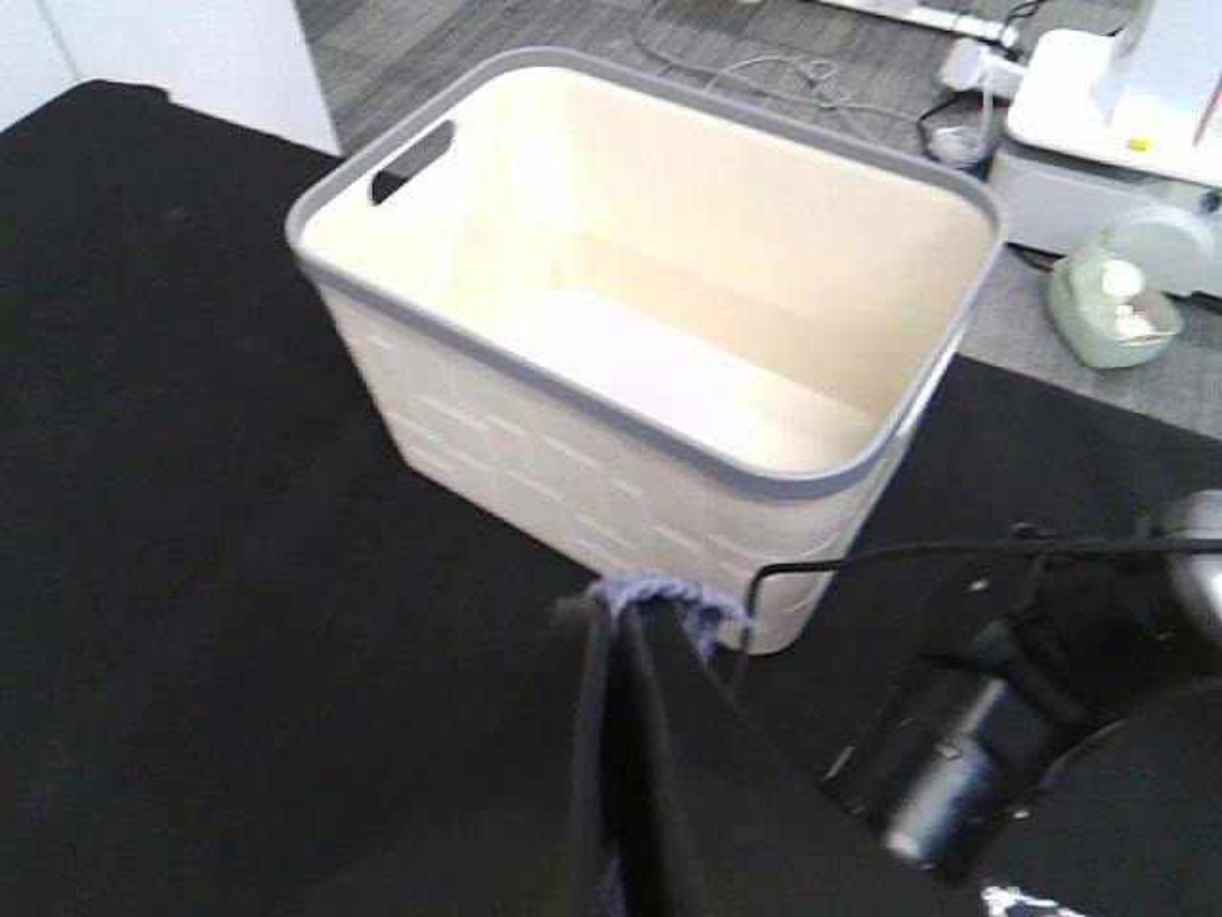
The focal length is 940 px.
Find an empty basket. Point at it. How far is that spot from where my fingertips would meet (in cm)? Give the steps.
Where the fingertips would meet: at (606, 664), depth ≈ 12.1 cm
Empty basket: at (631, 440), depth ≈ 45.9 cm
Forward = object depth - fingertip depth = 45.9 - 12.1 = 33.8 cm
Right of the fingertips ≈ 1.2 cm
Down from the fingertips ≈ -2.0 cm
Distance = √(forward² + right² + down²) = √(33.8² + 1.2² + (-2.0)²) = 33.9 cm
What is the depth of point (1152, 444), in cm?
66.2
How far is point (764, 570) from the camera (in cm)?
48.1
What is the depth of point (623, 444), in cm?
46.6
